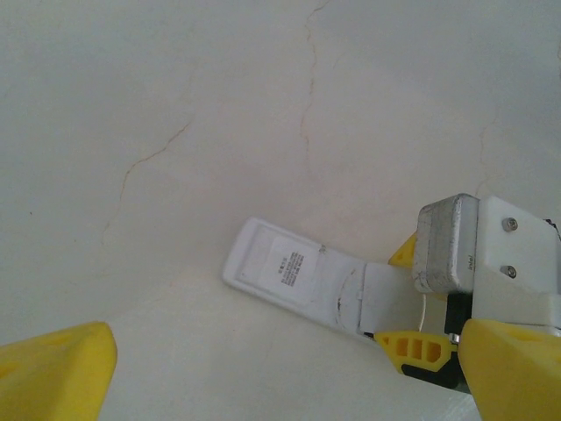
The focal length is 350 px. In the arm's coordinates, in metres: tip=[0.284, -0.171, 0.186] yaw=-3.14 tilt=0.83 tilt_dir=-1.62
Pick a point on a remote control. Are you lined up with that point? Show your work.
Remote control: pixel (298, 277)
Going straight down, the gripper lands at: (274, 344)
Error right in the image ≈ 0.017 m
Error up in the image ≈ 0.046 m
Image right, in the arm's axes = (cos(yaw), sin(yaw)) = (cos(-3.14), sin(-3.14)) = (-1.000, -0.002)
Image up, in the arm's axes = (-sin(yaw), cos(yaw)) = (0.002, -1.000)
Move = error right × image right + error up × image up = 0.017 × (-1.000, -0.002) + 0.046 × (0.002, -1.000) = (-0.017, -0.046) m
New position = tip + move = (0.284, -0.171) + (-0.017, -0.046) = (0.267, -0.217) m
Length of the move = √((-0.017)² + (-0.046)²) = 0.049 m
Lined up (within 0.02 m)? 0.049 ≥ 0.02, so no
